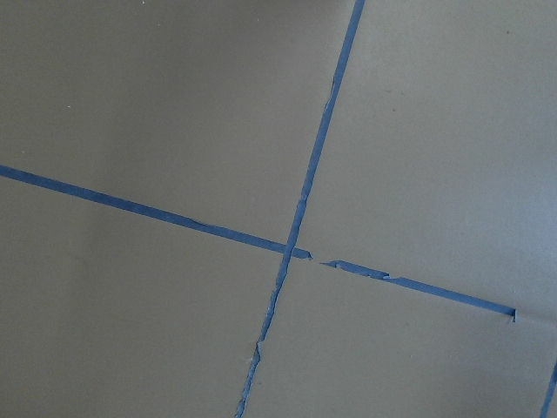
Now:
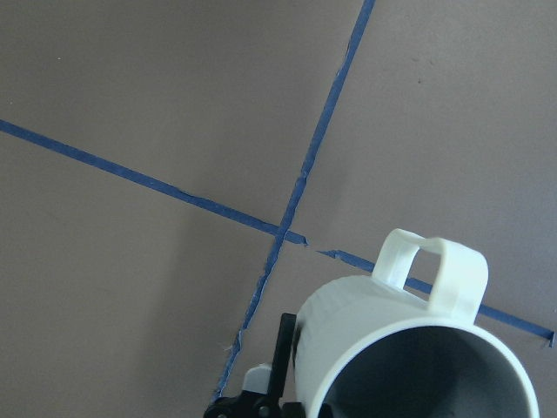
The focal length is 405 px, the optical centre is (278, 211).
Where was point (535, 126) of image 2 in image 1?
[487, 141]
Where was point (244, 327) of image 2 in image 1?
[263, 339]
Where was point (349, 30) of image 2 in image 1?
[332, 68]
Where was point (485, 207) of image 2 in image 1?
[454, 211]
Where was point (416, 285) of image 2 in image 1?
[404, 283]
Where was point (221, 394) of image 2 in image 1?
[246, 403]
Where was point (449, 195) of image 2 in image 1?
[425, 204]
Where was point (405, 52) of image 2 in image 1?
[380, 85]
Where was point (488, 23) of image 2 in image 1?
[444, 58]
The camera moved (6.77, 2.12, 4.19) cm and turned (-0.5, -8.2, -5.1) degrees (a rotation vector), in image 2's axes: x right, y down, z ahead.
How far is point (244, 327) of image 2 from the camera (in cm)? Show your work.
In image 1: (263, 339)
Lens distortion: small
Corrected for the turn = (263, 339) rotated by (0.5, 8.2, 5.1) degrees = (310, 336)
Disparity in x = 310 - 244 = 66 px
Pixels from centre = 310 - 278 = 32 px
Depth = (focal length * move right - pixels from centre * move ahead) / disparity = (405 * 6.77 - 32 * 4.19) / 66 = (2741.85 - 134.08) / 66 = 2607.77 / 66 = 39.5 cm
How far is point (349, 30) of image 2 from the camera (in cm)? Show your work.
In image 1: (332, 68)
Lens distortion: small
Corrected for the turn = (332, 68) rotated by (0.5, 8.2, 5.1) degrees = (406, 67)
Disparity in x = 406 - 349 = 57 px
Pixels from centre = 406 - 278 = 128 px
Depth = (focal length * move right - pixels from centre * move ahead) / disparity = (405 * 6.77 - 128 * 4.19) / 57 = (2741.85 - 536.32) / 57 = 2205.53 / 57 = 38.7 cm
